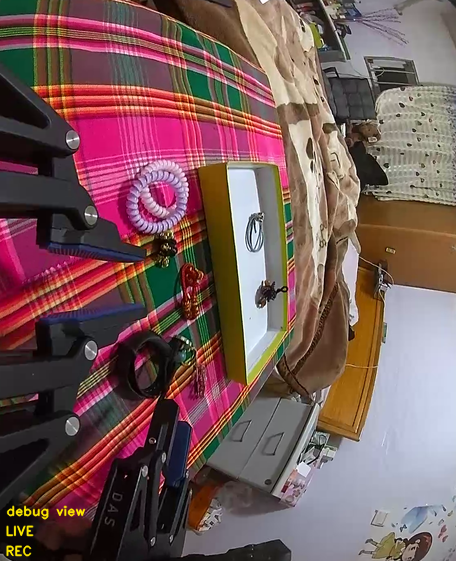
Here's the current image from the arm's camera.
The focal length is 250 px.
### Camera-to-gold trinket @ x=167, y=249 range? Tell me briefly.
Close to 0.204 m.

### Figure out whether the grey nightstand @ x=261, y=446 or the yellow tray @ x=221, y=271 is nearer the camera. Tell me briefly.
The yellow tray, I think.

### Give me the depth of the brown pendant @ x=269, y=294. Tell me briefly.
0.377 m or so.

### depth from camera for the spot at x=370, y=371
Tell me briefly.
Estimated at 1.294 m.

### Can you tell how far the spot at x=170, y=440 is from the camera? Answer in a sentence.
That's 0.141 m.

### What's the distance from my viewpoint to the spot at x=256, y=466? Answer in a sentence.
Its depth is about 0.737 m.

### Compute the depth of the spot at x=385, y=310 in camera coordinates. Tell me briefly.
Looks like 1.728 m.

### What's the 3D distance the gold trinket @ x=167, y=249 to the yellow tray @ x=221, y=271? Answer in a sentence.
It comes to 0.081 m.

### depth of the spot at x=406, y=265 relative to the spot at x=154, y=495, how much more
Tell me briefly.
About 1.693 m further away.

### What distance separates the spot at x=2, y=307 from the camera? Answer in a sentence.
The depth is 0.100 m.

